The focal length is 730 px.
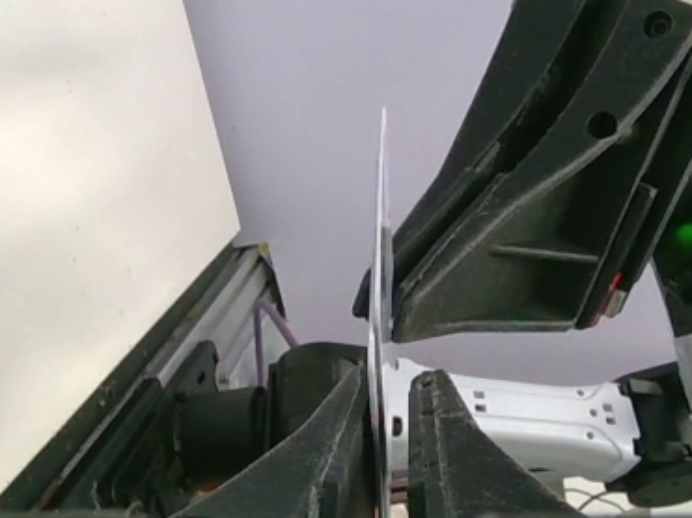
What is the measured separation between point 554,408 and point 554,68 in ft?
1.11

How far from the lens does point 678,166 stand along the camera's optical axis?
8.38 inches

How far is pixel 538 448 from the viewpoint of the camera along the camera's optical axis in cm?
47.7

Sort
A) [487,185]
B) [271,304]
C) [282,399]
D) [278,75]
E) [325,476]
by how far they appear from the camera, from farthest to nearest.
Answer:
[271,304] > [278,75] > [282,399] > [487,185] > [325,476]

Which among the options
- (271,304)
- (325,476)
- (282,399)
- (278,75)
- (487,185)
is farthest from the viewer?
(271,304)

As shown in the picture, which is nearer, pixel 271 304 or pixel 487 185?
pixel 487 185

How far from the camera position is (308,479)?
8.7 cm

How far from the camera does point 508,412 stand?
0.49 meters

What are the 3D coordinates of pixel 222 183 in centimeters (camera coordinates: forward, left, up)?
(70.8, 11.4, 7.0)

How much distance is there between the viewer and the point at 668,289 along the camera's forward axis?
1.046ft

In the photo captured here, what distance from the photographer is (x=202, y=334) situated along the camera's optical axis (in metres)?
0.60

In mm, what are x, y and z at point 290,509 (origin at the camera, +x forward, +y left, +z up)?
(77, 6, -26)

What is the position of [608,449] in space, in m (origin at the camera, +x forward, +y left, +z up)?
(0.476, -0.179, -0.130)

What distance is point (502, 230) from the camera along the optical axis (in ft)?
0.62

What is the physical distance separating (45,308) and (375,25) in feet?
1.42

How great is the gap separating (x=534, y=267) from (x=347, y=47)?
54.4 cm

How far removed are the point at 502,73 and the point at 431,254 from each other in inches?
2.53

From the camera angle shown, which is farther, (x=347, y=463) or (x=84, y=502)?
(x=84, y=502)

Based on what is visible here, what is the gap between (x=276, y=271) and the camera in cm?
79.4

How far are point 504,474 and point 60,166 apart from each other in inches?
15.67

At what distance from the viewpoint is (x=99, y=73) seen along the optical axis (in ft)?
1.63

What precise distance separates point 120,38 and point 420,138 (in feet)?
0.99

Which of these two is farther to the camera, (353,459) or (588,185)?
(588,185)
